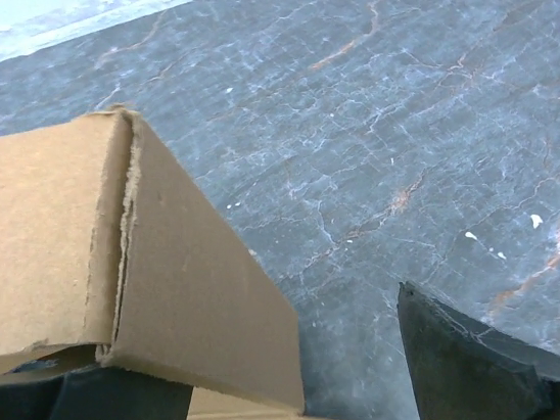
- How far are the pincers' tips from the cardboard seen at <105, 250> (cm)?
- 7.9 centimetres
